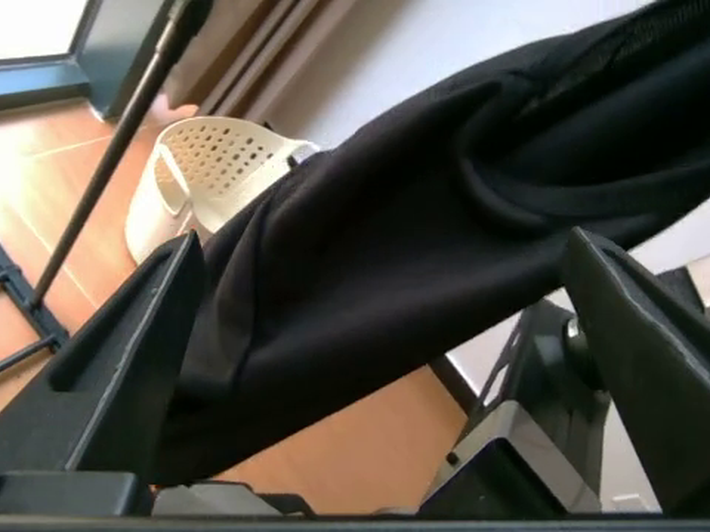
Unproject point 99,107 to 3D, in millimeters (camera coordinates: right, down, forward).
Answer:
(-691, -432, 1279)

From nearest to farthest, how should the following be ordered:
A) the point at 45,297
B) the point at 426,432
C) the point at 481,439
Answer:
the point at 481,439
the point at 45,297
the point at 426,432

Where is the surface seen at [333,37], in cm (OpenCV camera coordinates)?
(-6.0, -63.7, 132.2)

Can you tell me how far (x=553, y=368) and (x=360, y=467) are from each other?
934 mm

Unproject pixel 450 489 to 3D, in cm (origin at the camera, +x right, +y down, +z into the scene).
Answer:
(8.4, 19.7, 42.1)

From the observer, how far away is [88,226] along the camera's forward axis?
3.753ft

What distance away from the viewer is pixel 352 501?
1264mm

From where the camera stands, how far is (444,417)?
1.65 metres

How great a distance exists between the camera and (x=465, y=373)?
5.611ft

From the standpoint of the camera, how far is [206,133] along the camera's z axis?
1174 mm

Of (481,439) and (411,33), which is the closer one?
(481,439)

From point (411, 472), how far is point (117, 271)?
100.8 centimetres

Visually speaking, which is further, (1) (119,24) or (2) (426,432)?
(2) (426,432)

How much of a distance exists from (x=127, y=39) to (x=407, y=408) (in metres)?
1.30

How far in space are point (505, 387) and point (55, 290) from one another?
0.97 meters

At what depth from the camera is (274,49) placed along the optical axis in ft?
4.11

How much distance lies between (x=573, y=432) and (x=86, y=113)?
136.9 centimetres

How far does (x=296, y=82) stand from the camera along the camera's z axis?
4.734 feet

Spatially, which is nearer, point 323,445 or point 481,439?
point 481,439

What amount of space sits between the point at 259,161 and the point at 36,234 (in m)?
0.55

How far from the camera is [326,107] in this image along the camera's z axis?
143.9 cm

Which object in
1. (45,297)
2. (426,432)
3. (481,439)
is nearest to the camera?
(481,439)

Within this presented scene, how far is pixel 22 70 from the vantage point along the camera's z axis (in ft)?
3.78
